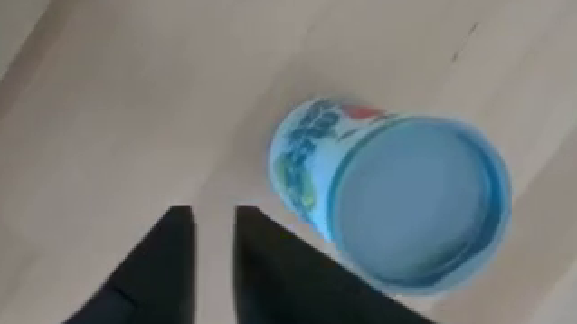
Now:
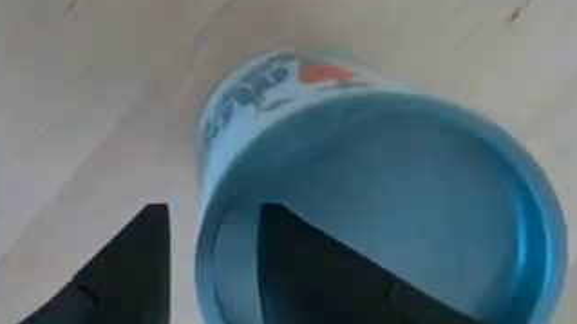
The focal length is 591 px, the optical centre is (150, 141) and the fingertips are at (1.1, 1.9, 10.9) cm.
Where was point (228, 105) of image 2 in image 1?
[304, 140]
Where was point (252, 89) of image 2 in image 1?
[318, 127]
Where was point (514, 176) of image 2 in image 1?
[479, 151]
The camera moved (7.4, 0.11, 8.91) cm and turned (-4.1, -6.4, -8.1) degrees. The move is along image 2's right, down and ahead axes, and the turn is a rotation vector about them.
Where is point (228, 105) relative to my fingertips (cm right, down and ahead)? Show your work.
Same point in image 1: (304, 140)
Lens distortion: small
Corrected for the turn = (304, 140) rotated by (4.1, 6.4, 8.1) degrees = (379, 124)
Parallax in x = 379 − 228 = 151 px
Pixels from centre = 379 − 150 = 229 px
Depth = (focal length × move right − pixels from centre × move ahead) ÷ parallax = (591 × 7.4 − 229 × 8.91) ÷ 151 = (4373.4 − 2040.39) ÷ 151 = 2333.01 ÷ 151 = 15.5 cm
Right of the camera = (x − centre x) × depth ÷ focal length = (228 − 150) × 15.5 ÷ 591 = 2.0 cm
Down from the camera = (y − centre y) × depth ÷ focal length = (105 − 141) × 15.5 ÷ 591 = -0.9 cm
From the fingertips = (right, down, depth) − fingertips = (2.0, -0.9, 15.5) − (1.1, 1.9, 10.9) = (0.9, -2.8, 4.6) cm
Between the fingers? no
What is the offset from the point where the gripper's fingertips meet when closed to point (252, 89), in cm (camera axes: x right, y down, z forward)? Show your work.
Same point in image 1: (318, 127)
Lens distortion: small
Corrected for the turn = (318, 127) rotated by (4.1, 6.4, 8.1) degrees = (396, 113)
Parallax in x = 396 − 252 = 144 px
Pixels from centre = 396 − 150 = 246 px
Depth = (focal length × move right − pixels from centre × move ahead) ÷ parallax = (591 × 7.4 − 246 × 8.91) ÷ 144 = (4373.4 − 2191.86) ÷ 144 = 2181.54 ÷ 144 = 15.1 cm
Right of the camera = (x − centre x) × depth ÷ focal length = (252 − 150) × 15.1 ÷ 591 = 2.6 cm
Down from the camera = (y − centre y) × depth ÷ focal length = (89 − 141) × 15.1 ÷ 591 = -1.3 cm
From the fingertips = (right, down, depth) − fingertips = (2.6, -1.3, 15.1) − (1.1, 1.9, 10.9) = (1.5, -3.2, 4.2) cm
Between the fingers? no
